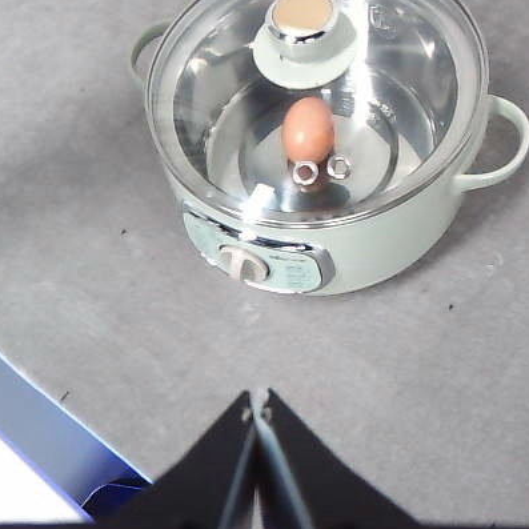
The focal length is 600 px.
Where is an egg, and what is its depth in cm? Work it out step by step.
Position in the image: (308, 121)
Endpoints: (281, 129), (333, 129)
Apparent size = 333 - 281 = 52 px
True size ≈ 3.8 cm
Depth = focal length * true size / apparent size = 600 * 3.8 / 52 = 43.8 cm
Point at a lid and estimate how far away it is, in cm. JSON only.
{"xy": [255, 104], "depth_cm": 53.9}
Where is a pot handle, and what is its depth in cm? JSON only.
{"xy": [504, 108], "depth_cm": 41.2}
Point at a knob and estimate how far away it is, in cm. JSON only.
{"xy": [243, 265], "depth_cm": 42.8}
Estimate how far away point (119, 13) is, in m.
0.673
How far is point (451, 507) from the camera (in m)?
0.435
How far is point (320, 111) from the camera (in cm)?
44.0
